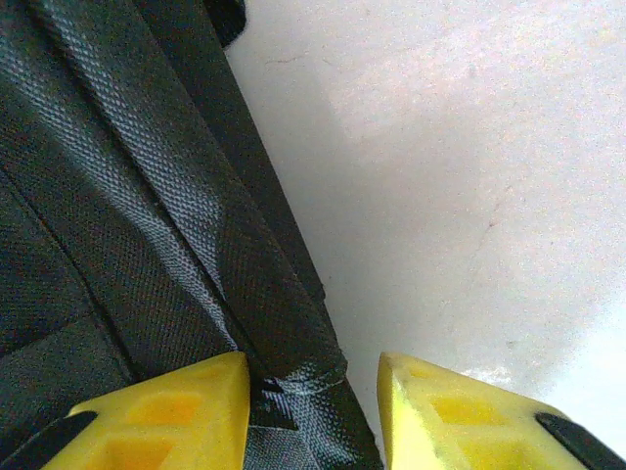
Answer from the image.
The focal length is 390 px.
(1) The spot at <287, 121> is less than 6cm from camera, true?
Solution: no
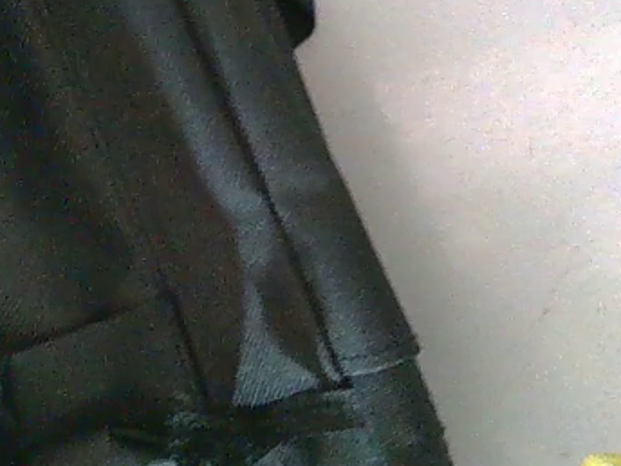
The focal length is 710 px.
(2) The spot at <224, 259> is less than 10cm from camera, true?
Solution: no
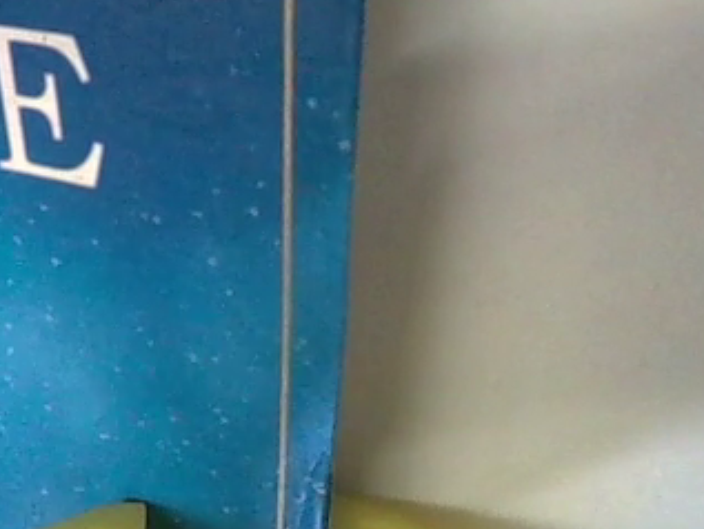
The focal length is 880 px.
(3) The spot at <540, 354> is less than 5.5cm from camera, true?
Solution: no
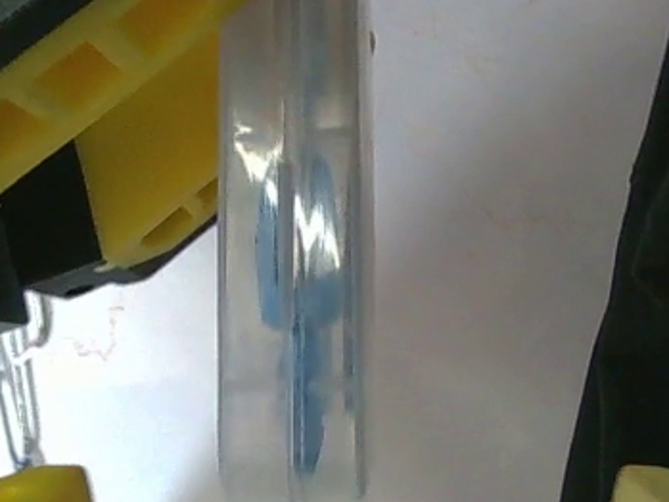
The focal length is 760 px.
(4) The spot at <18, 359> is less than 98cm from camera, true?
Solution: yes
